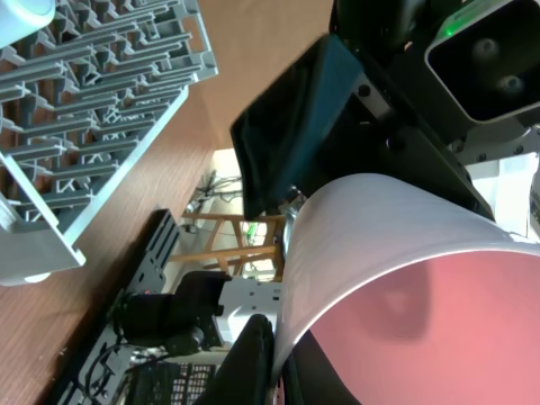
(1) is the point at 17,92 more distant from the lens than the point at 250,299
A. No
B. Yes
Solution: A
(2) The point at 69,251 is it farther from camera than the point at 219,132?
A. No
B. Yes
Solution: A
(3) What distance separates the point at 186,61 from the camera?
A. 65.8 cm
B. 116.8 cm
C. 37.1 cm
D. 207.5 cm
Solution: A
(4) Kindly provide the distance between the point at 54,162 and the point at 219,132.
A. 28.8 cm
B. 53.4 cm
C. 99.1 cm
D. 183.8 cm
Solution: B
(5) How far is the point at 54,162 from where the picture was taken?
A. 41.4 cm
B. 10.6 cm
C. 21.0 cm
Solution: A
